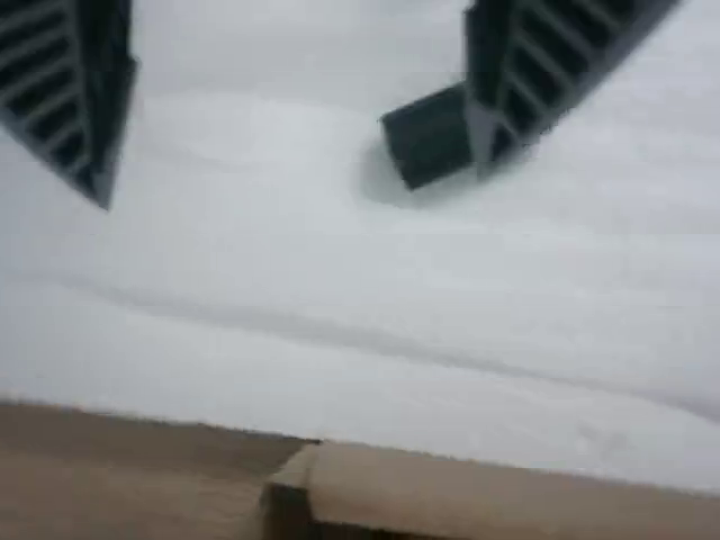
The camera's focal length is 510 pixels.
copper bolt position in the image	not in view
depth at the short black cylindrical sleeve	20.7 centimeters
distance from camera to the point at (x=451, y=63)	23.4 centimeters
